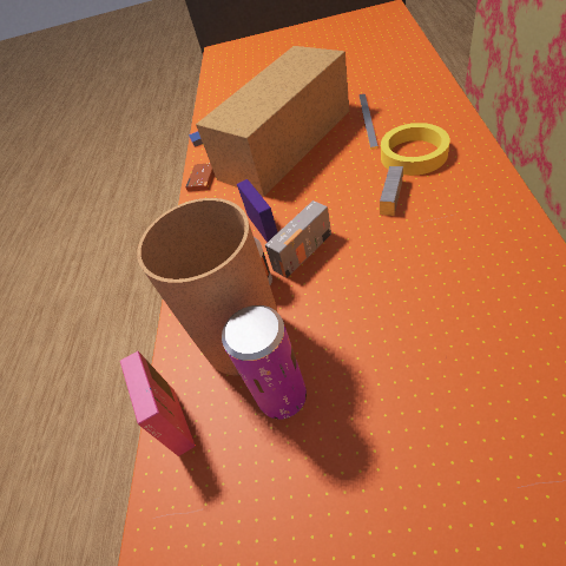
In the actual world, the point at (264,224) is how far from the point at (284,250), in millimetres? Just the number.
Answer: 65
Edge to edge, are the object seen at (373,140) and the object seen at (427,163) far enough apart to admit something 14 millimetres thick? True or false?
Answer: false
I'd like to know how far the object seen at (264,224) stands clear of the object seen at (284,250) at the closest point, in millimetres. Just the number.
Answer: 30
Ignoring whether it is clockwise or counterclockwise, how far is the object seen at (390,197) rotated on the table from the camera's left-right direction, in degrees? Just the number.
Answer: 71
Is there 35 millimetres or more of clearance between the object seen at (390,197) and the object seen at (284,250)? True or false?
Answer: true
